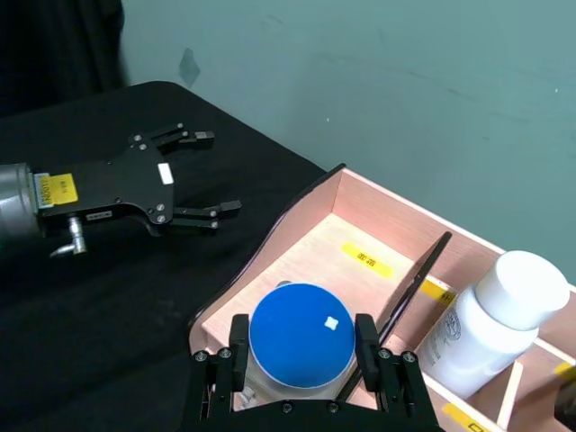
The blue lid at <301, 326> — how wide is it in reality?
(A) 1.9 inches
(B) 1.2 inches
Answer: A
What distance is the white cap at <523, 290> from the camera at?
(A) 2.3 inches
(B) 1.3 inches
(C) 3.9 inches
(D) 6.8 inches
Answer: D
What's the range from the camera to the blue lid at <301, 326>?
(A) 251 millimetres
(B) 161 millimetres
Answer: B
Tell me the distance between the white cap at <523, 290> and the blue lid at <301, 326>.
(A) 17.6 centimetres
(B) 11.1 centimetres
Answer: B
